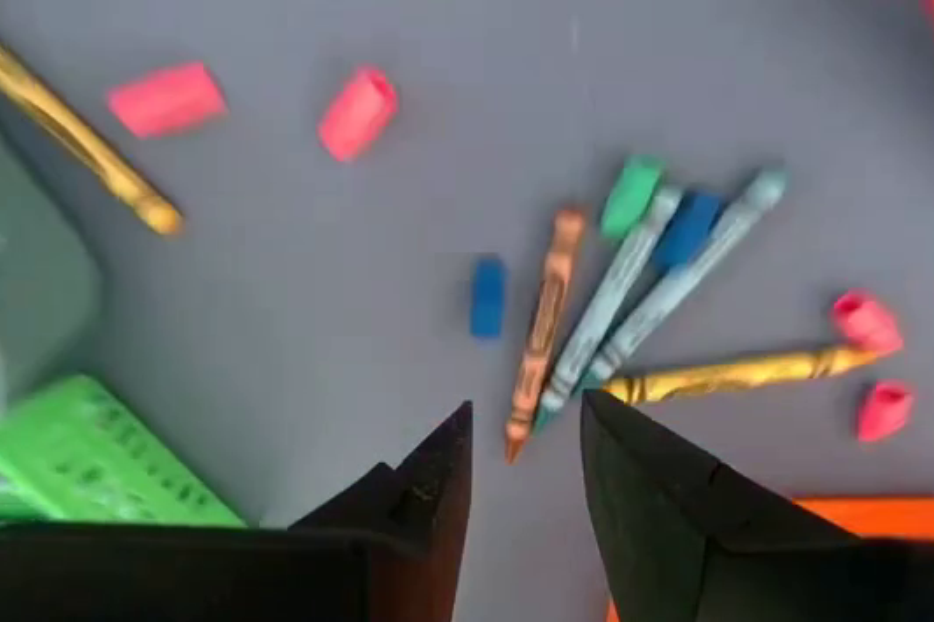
If the robot pushed the pink stub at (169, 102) sideways toward the brown crayon at (570, 216), would it push to the left or right, as seen by the camera?
Answer:
right
In Hebrew reading order, which of the pink stub or the yellow crayon at (749, 374) would be read first?
Answer:
the yellow crayon
In a top-to-bottom list of what's in the photo, would the pink stub be placed ahead of the yellow crayon at (749, 374)?
Answer:
yes
If you read the image row by row starting at the top edge, which of the pink stub or the brown crayon at (570, 216) comes up first?
Answer:
the pink stub
